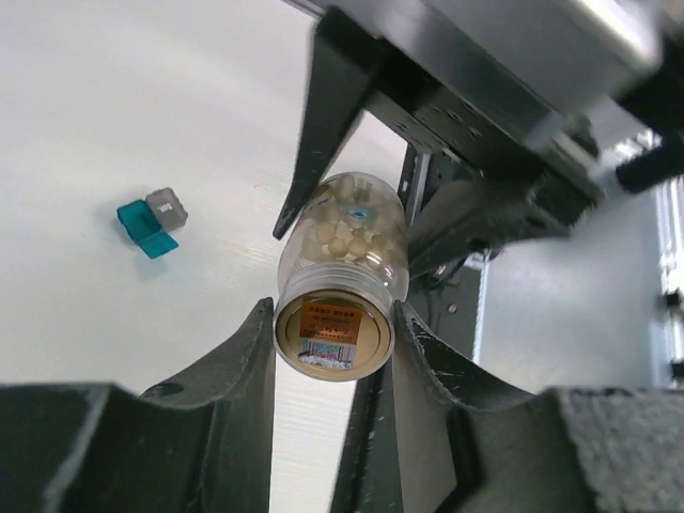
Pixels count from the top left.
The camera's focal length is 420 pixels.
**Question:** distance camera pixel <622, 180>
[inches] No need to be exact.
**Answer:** 30 inches

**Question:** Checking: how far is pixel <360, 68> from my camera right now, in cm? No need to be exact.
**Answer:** 12 centimeters

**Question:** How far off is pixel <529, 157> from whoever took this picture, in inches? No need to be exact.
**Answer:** 5 inches

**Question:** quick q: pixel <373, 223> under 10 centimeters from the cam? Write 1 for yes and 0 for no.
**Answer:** 0

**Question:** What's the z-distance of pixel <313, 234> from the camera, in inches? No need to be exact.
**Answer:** 6 inches

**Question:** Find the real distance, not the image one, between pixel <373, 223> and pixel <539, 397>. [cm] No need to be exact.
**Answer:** 13 centimeters

